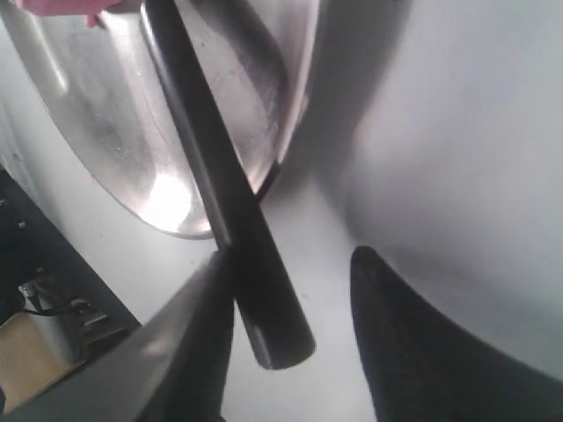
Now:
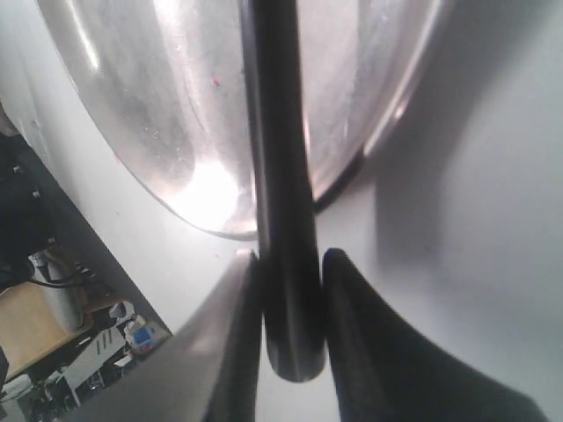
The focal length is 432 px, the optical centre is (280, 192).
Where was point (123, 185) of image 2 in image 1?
[103, 207]
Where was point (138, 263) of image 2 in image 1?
[123, 281]
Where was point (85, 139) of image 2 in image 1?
[65, 166]
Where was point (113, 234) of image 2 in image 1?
[97, 256]
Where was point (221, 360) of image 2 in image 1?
on the gripper
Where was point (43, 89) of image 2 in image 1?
[23, 122]
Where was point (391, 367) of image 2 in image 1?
on the gripper
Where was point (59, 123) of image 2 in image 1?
[40, 154]
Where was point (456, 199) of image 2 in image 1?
[373, 178]
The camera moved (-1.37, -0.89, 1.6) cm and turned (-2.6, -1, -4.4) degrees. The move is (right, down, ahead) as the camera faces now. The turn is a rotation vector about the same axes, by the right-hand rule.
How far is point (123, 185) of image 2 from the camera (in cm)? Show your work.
Match in image 1: (103, 207)
Lens distortion: small
With the camera's turn undone = (103, 207) rotated by (2.6, 1, 4.4) degrees = (112, 174)
Shift in x = 112 - 123 = -11 px
Pixels from centre = 112 - 280 = -168 px
Depth = (focal length × move right - pixels from centre × move ahead) / shift = (432 × (-1.37) - (-168) × 1.6) / (-11) = (-591.84 - (-268.8)) / (-11) = -323.04 / (-11) = 29.4 cm
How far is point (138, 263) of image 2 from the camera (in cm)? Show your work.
Match in image 1: (123, 281)
Lens distortion: small
With the camera's turn undone = (123, 281) rotated by (2.6, 1, 4.4) degrees = (127, 248)
Shift in y = 248 - 263 = -15 px
Pixels from centre = 248 - 192 = 56 px
Depth = (focal length × move down - pixels from centre × move ahead) / shift = (432 × (-0.89) - 56 × 1.6) / (-15) = (-384.48 - 89.6) / (-15) = -474.08 / (-15) = 31.6 cm
